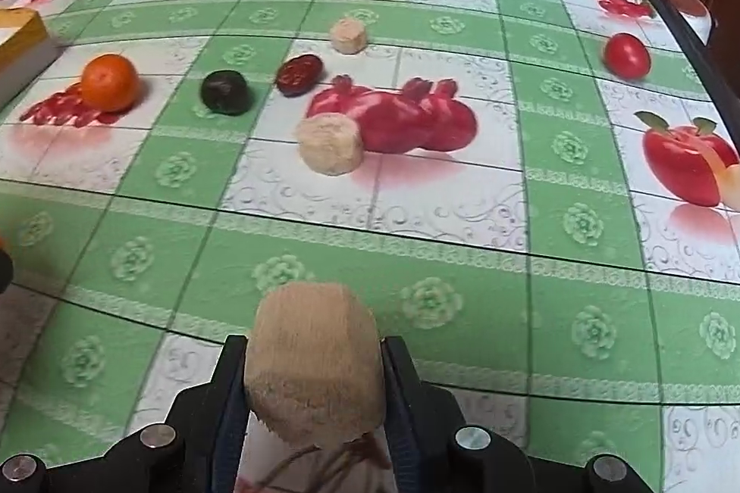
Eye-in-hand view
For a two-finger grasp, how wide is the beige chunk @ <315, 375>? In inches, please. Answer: 1.3 in
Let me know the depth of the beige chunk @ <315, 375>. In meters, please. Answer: 0.099 m
